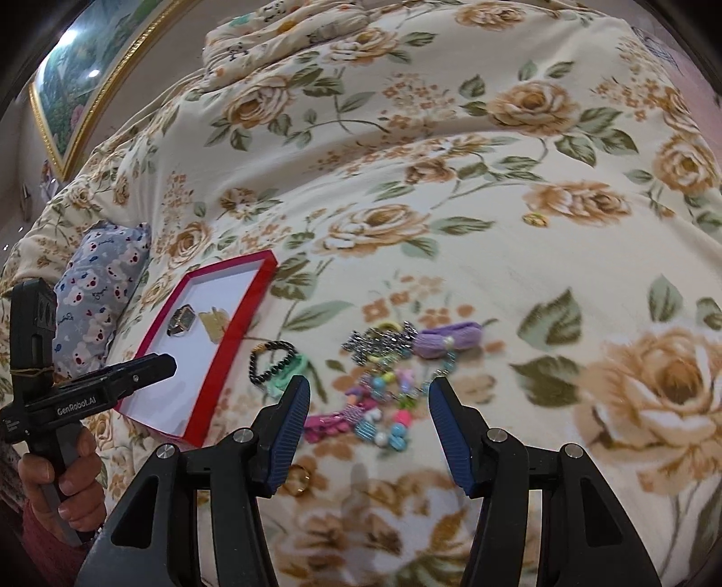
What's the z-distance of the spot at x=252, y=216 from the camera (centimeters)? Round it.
57
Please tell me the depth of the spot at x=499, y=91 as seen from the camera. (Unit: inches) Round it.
14
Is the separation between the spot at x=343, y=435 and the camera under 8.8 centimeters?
No.
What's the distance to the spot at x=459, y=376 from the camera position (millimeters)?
183
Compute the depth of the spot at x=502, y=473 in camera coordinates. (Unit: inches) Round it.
2
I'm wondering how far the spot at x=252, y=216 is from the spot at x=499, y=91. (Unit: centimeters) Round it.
59
